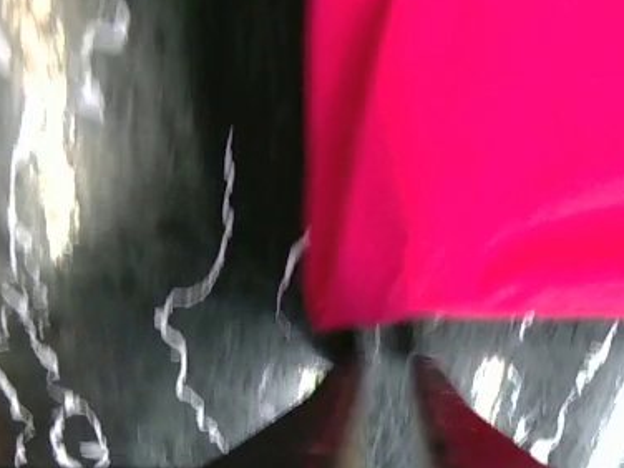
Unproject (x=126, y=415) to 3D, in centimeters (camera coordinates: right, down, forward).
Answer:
(-4.1, 4.1, 14.9)

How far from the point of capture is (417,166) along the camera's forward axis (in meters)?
0.12

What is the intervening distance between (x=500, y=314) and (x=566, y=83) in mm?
49

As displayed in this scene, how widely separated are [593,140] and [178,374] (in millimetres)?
100

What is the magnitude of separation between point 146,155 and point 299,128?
2.7 centimetres

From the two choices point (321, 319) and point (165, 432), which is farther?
point (165, 432)

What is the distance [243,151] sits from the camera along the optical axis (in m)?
0.12

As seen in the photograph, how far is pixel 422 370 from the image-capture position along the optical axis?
5.05 inches

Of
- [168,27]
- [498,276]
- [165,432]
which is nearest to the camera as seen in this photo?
[168,27]

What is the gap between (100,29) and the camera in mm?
108

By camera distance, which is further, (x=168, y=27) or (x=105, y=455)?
(x=105, y=455)

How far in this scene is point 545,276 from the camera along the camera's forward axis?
13.1 cm

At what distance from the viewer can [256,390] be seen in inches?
5.92

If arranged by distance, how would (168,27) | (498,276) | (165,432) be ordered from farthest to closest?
(165,432) > (498,276) > (168,27)

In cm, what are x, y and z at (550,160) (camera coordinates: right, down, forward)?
(4.7, -1.5, 12.4)

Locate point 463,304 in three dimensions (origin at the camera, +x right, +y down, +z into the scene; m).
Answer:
(0.032, 0.015, 0.132)

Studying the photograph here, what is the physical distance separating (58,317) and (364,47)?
0.08 metres

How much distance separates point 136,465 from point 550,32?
0.13 m

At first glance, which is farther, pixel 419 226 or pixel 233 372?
pixel 233 372

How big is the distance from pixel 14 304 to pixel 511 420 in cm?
12.3

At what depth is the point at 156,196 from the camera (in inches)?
4.85

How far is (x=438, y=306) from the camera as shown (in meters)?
0.13

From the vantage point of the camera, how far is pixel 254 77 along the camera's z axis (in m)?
0.12
